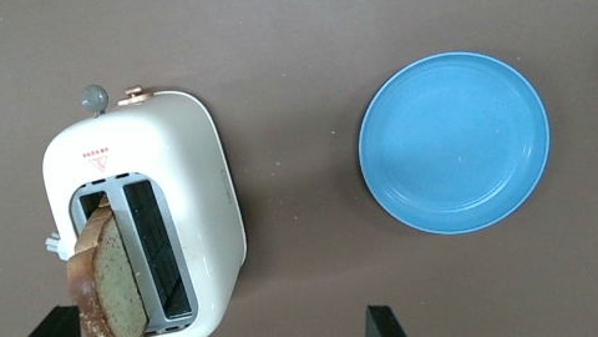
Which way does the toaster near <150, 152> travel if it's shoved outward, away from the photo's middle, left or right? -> Left
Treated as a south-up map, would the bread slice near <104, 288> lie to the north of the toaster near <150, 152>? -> Yes
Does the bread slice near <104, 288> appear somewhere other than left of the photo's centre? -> No
